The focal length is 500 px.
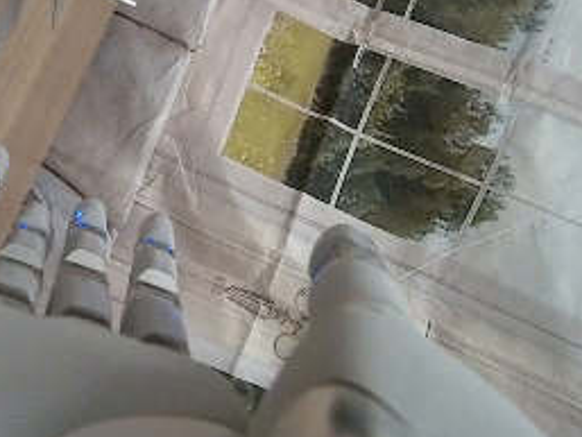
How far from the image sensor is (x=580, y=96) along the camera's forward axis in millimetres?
580

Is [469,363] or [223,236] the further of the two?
[469,363]

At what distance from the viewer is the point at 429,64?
0.567m

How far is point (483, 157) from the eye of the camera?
57.4 cm

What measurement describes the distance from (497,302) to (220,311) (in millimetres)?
276

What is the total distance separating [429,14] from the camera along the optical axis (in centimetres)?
56.8

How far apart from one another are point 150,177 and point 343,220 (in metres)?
0.203

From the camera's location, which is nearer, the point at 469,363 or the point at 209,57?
the point at 209,57

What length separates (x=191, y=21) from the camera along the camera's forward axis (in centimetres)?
50.6

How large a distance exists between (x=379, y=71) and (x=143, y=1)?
0.252 metres

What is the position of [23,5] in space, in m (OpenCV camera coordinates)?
(-0.127, -0.095, 0.215)

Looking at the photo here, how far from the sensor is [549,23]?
577 mm

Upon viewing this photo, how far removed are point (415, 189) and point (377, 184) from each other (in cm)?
3.8

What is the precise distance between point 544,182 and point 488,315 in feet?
0.435

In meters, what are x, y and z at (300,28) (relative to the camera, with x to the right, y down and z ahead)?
(0.005, -0.184, 0.545)

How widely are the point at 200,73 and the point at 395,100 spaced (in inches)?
7.93

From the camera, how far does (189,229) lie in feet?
1.682

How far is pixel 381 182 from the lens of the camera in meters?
0.569

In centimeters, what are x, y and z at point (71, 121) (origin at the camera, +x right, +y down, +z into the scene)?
(-22.0, -9.1, 46.8)

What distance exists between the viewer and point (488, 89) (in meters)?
0.569

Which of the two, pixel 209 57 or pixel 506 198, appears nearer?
pixel 209 57
